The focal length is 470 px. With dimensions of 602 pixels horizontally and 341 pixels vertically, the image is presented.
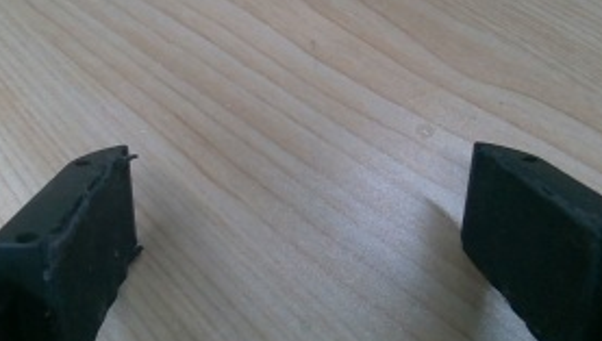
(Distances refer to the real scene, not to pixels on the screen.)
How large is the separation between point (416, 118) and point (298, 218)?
4.1cm

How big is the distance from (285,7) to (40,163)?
8.0cm

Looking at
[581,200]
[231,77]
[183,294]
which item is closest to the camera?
[581,200]

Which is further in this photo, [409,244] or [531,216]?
[409,244]

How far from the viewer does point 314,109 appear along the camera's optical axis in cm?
12.1

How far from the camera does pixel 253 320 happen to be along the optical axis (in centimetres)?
9.8

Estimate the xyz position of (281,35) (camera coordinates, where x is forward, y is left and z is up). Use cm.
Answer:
(13.1, 0.6, 3.8)

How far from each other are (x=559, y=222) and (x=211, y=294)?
0.213 ft

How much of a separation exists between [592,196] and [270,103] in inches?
2.85

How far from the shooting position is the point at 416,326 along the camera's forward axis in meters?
0.100

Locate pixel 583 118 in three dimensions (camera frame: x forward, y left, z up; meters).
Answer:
(0.126, -0.072, 0.014)

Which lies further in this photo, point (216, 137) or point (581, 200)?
point (216, 137)

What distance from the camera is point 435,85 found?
0.127m

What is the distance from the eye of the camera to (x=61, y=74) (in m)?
0.121

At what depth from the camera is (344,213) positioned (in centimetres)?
11.0

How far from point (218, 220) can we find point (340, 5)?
2.92 inches

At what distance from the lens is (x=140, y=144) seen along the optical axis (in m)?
0.113

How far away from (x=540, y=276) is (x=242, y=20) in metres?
0.098

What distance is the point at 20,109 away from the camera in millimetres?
115

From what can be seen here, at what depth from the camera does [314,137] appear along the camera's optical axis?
0.118 m

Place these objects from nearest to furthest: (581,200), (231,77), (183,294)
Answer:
(581,200)
(183,294)
(231,77)

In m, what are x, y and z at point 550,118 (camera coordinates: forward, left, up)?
(0.126, -0.064, 0.014)

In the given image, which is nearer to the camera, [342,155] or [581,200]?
[581,200]
